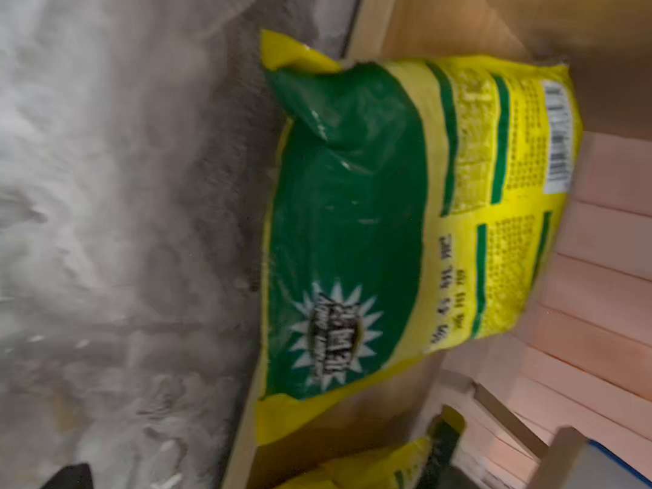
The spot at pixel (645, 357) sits 50.1 centimeters from the camera.
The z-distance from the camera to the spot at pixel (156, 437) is 13.5 centimeters.
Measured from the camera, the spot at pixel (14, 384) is 9.4 centimeters away.
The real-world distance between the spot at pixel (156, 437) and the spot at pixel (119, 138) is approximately 9.7 centimeters.
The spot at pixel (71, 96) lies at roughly 8.4 centimeters from the camera.
